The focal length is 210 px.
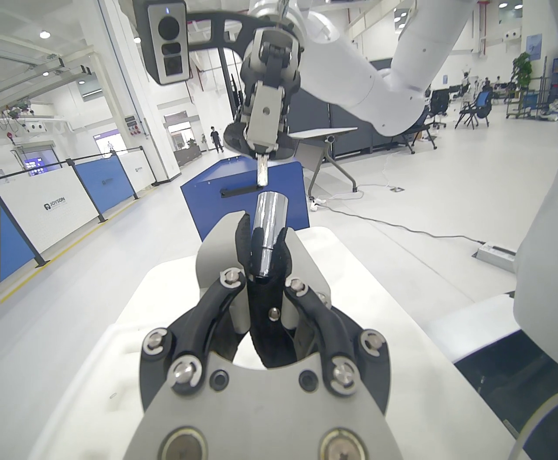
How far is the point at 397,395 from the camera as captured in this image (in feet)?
0.804

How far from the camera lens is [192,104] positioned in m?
6.376

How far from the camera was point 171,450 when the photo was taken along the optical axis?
0.045 metres

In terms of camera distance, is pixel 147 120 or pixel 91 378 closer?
pixel 91 378

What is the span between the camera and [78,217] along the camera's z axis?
3.284 meters

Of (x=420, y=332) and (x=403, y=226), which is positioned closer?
(x=420, y=332)

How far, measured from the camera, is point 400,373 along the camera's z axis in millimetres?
267

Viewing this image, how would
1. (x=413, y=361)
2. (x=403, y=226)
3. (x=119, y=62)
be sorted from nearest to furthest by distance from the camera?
1. (x=413, y=361)
2. (x=403, y=226)
3. (x=119, y=62)

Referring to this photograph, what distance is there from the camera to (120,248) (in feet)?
8.043

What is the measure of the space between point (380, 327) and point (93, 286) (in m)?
2.300

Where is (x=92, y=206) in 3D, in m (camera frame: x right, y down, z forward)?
(-3.133, -0.485, 3.598)

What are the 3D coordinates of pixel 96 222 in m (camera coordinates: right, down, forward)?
(-3.134, -0.202, 3.715)

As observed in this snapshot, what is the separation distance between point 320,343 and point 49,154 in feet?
23.229

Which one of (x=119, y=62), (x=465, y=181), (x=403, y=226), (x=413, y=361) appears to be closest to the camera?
(x=413, y=361)

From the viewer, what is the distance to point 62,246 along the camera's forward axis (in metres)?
2.955

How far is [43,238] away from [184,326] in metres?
4.002

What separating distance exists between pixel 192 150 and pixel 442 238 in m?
6.972

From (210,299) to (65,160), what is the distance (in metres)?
4.685

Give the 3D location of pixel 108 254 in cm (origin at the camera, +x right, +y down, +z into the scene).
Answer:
(-186.0, 23.9, 237.4)

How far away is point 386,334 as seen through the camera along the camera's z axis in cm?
32.2

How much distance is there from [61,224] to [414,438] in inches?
168.85

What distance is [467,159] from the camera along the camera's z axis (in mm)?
2785

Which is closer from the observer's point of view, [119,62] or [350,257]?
[350,257]
